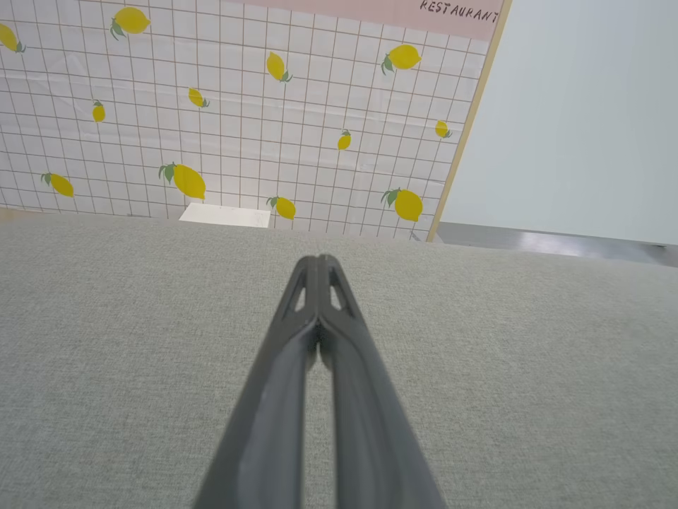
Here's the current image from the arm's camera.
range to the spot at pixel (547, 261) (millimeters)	481
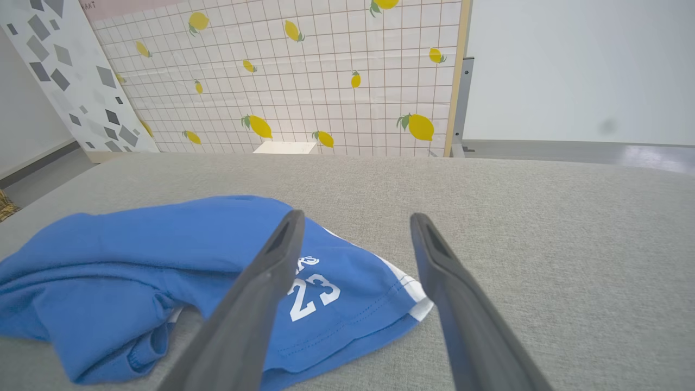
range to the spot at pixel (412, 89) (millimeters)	799
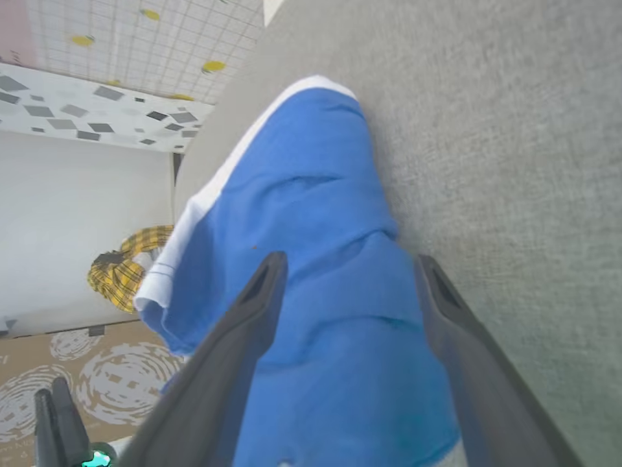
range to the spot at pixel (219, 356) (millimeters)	70
